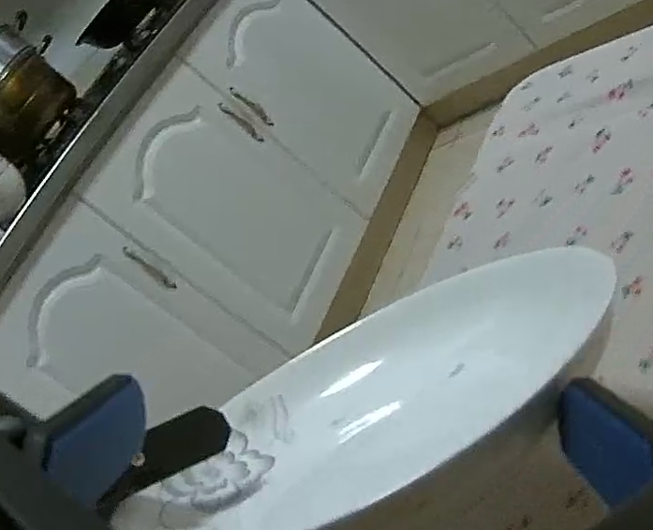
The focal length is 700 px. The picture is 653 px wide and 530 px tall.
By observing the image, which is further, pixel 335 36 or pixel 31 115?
pixel 335 36

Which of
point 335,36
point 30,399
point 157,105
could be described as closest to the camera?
point 30,399

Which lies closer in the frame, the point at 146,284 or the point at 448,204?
the point at 146,284

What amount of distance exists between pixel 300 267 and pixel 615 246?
44.62 inches

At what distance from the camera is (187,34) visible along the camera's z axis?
1358 millimetres

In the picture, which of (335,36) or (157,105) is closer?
(157,105)

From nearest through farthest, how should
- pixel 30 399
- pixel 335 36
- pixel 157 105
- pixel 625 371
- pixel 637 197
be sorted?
1. pixel 625 371
2. pixel 637 197
3. pixel 30 399
4. pixel 157 105
5. pixel 335 36

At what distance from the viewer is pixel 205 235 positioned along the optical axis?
130.8 centimetres

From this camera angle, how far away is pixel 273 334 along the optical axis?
1.361 meters

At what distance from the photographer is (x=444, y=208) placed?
4.956 feet

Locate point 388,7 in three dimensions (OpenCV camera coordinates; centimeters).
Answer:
(13.6, -57.3, 149.0)

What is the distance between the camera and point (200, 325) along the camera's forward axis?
126.9 centimetres

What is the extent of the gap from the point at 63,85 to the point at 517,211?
47.72 inches

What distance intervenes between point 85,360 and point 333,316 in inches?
21.16

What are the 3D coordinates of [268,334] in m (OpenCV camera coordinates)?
(-0.113, 0.135, 1.353)

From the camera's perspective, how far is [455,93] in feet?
5.307

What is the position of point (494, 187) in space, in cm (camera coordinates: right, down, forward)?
(10.3, -4.7, 42.2)

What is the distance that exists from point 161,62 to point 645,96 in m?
1.126

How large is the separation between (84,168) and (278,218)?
0.411 m

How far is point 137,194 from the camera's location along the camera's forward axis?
1.236 metres

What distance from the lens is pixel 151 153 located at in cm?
126.7

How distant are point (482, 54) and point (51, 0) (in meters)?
1.095

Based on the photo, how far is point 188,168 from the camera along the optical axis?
51.59 inches
